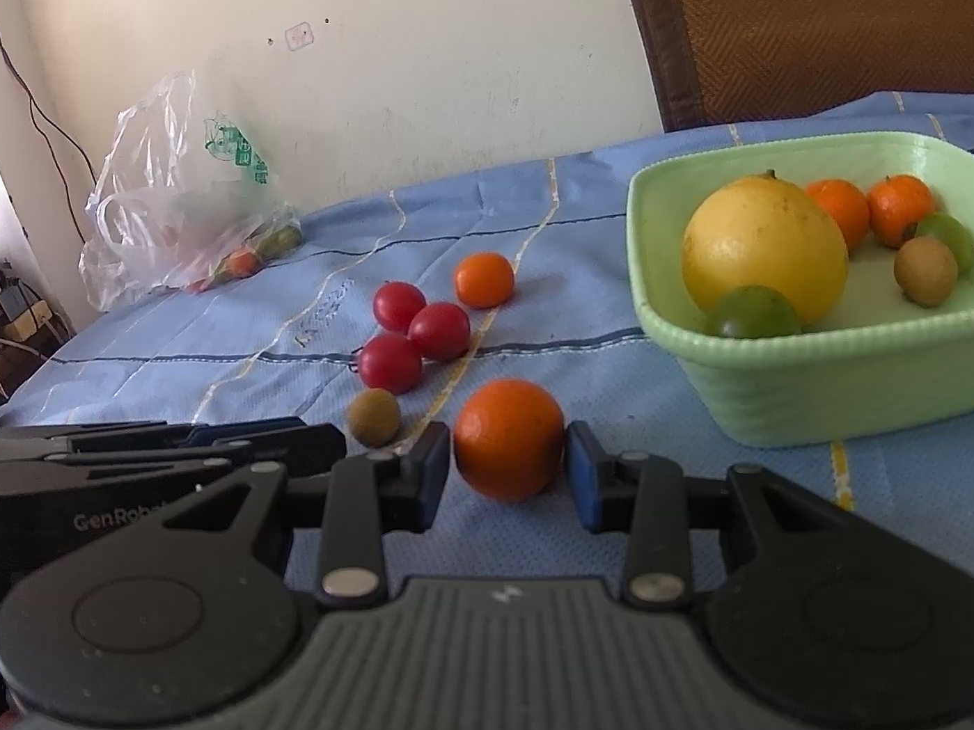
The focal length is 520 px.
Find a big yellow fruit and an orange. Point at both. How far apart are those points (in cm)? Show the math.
Big yellow fruit: at (766, 248), depth: about 15.2 cm
Orange: at (509, 438), depth: about 13.4 cm
Offset in the image plane: about 9.9 cm
Depth offset = 15.2 - 13.4 = 1.8 cm
Straight-line distance = sqrt(offset in the image plane^2 + depth offset^2) = sqrt(9.9^2 + 1.8^2) = 10.1 cm
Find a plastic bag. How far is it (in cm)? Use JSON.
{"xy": [181, 200], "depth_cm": 45.4}
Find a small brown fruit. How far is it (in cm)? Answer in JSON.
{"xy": [374, 417], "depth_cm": 20.0}
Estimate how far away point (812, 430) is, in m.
0.132
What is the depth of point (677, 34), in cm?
34.4
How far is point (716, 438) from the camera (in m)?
0.157
